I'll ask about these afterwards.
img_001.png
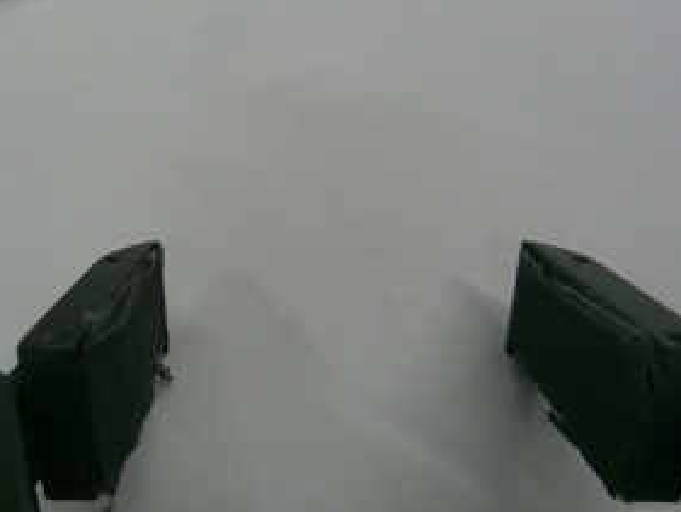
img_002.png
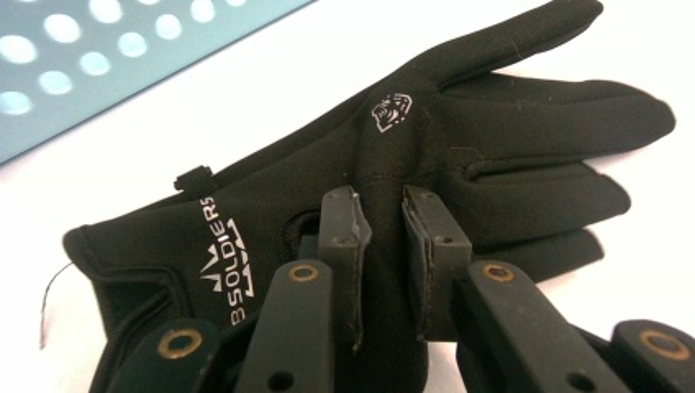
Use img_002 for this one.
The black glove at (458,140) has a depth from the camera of 0.115 m.
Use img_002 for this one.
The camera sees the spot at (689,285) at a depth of 0.111 m.
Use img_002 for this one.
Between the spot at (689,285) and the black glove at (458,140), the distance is 0.085 m.
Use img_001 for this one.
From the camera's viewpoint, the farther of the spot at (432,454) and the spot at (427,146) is the spot at (427,146).
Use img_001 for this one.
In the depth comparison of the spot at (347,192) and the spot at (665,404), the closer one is the spot at (665,404).
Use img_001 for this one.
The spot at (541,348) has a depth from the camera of 0.086 m.
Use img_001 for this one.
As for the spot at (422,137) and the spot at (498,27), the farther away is the spot at (498,27).
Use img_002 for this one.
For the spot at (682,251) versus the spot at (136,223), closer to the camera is the spot at (136,223).
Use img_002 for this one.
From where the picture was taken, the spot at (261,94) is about 0.147 m away.
